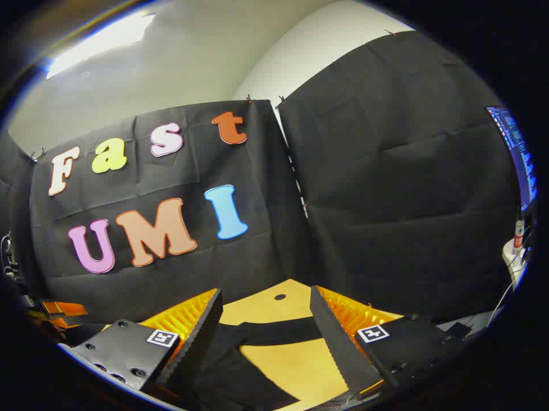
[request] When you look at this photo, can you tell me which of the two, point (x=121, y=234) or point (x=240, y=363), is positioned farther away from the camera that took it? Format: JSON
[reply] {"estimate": "point (x=121, y=234)"}
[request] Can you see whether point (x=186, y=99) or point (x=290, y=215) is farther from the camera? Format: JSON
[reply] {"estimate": "point (x=186, y=99)"}
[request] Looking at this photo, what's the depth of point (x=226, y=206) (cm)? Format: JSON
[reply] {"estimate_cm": 90.5}
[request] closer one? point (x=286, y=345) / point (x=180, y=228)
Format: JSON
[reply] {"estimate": "point (x=286, y=345)"}
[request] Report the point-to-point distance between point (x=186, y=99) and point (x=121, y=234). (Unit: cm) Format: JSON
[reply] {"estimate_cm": 249.2}
